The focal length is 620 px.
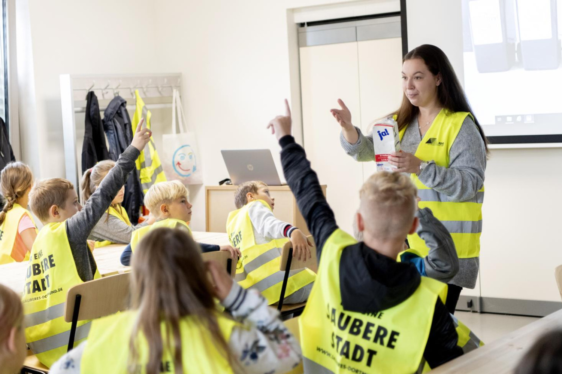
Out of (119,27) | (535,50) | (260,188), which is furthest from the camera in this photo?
(119,27)

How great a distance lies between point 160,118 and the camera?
5.88m

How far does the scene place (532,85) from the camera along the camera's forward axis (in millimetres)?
3953

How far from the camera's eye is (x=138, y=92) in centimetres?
521

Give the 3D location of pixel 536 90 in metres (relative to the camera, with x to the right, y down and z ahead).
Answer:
(1.62, -0.61, 3.94)

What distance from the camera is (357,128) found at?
7.64 feet

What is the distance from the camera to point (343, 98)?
514 cm

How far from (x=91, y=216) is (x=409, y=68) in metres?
1.29

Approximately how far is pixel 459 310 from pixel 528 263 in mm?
599

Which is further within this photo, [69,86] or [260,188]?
[69,86]

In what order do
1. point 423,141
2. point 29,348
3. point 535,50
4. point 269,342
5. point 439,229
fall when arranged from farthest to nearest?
point 535,50, point 29,348, point 423,141, point 439,229, point 269,342

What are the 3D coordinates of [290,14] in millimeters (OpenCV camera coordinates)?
(83, -1451, 5211)

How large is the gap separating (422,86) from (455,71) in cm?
212

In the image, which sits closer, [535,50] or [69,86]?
[535,50]

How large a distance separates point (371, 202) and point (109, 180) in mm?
1211

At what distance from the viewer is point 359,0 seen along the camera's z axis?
16.1 feet

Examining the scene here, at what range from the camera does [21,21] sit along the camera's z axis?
187 inches

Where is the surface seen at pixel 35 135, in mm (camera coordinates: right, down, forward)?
(-1890, -397, 4785)

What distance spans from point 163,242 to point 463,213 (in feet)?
4.11

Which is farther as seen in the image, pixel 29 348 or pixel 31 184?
pixel 31 184

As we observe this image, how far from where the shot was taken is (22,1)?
4.72m

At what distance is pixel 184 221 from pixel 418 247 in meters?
1.19

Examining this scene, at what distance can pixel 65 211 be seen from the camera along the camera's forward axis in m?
2.50
